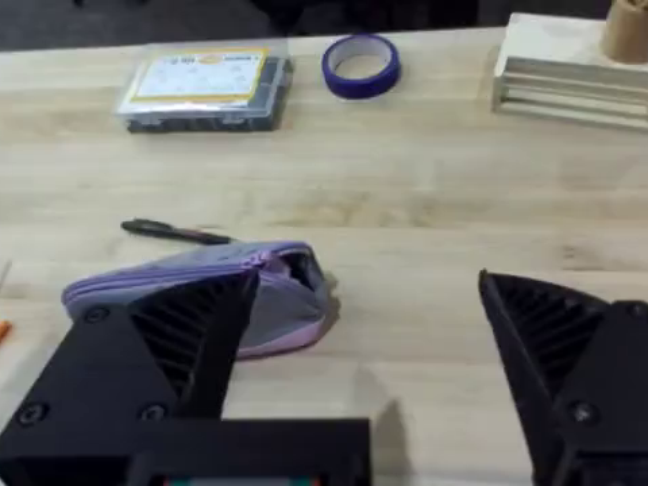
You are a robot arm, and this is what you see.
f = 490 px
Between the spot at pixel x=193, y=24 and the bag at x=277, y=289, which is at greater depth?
The spot at pixel x=193, y=24.
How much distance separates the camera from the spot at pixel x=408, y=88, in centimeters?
59.0 centimeters.
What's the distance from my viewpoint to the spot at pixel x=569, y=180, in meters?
0.478 meters.
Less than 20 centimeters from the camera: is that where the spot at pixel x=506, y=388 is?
No.
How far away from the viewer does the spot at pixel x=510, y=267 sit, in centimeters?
44.1 centimeters.
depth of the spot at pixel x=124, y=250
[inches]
21.3 inches.
